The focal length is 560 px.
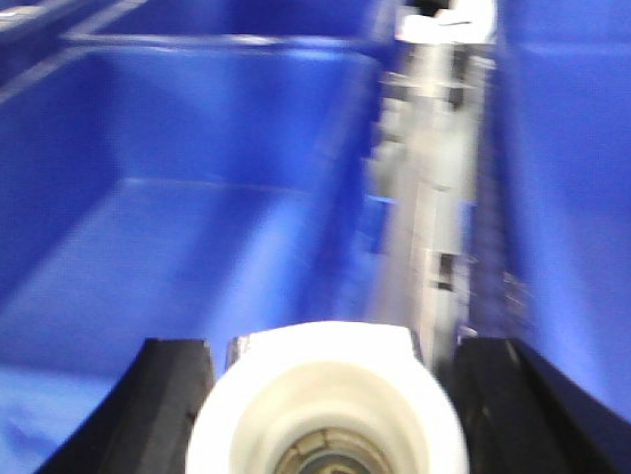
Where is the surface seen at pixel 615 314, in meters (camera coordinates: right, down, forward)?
(0.258, 0.067, 0.478)

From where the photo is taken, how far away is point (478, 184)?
1.996 ft

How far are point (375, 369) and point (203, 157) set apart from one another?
21.84 inches

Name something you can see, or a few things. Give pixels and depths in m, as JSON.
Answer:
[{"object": "blue box", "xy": [194, 243], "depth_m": 0.555}]

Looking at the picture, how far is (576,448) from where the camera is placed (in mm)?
76

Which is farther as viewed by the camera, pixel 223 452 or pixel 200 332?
pixel 200 332

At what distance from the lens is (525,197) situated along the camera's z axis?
34.1cm

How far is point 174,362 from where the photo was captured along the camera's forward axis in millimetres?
102

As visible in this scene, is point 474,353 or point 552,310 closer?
point 474,353

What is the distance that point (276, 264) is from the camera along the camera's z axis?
566 mm

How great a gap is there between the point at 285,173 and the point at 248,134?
0.060 m

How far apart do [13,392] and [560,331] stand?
24.7 centimetres

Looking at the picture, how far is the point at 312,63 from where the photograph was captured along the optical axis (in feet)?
1.850

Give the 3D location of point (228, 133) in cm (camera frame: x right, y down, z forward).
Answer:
(-9.6, -11.6, 62.3)

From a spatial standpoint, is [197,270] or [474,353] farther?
[197,270]

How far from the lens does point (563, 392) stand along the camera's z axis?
0.087 meters

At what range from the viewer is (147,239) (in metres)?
0.572

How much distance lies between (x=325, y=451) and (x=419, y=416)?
2.1 centimetres
